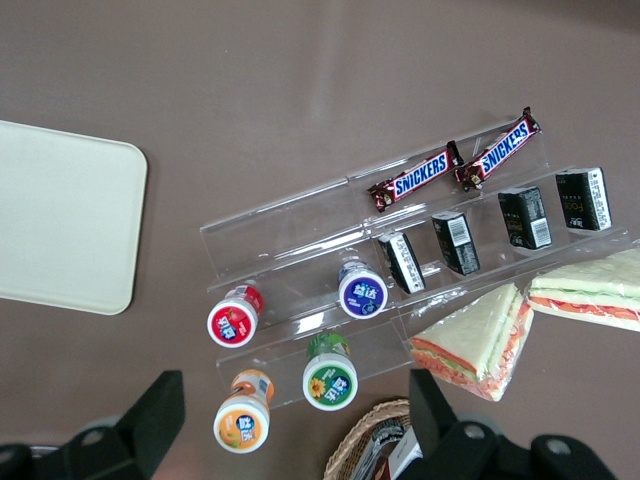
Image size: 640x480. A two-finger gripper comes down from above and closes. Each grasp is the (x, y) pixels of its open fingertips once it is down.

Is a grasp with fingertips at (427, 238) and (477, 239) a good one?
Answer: Yes

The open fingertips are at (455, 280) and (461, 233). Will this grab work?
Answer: No

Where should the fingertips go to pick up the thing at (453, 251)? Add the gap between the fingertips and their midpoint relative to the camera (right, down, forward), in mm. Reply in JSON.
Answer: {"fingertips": [[433, 250], [474, 238]], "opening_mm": 56, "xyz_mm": [164, 5, 488]}

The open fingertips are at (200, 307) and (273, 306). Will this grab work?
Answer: Yes

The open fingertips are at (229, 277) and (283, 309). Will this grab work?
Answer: No

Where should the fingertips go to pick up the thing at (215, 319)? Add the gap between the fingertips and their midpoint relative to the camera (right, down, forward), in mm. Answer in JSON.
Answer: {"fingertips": [[210, 299], [263, 333]], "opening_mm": 76, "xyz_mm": [-105, 92, 466]}

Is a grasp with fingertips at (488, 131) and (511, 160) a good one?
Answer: Yes

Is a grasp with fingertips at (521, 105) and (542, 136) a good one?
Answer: No

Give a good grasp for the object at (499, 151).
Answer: [[482, 130], [512, 165]]

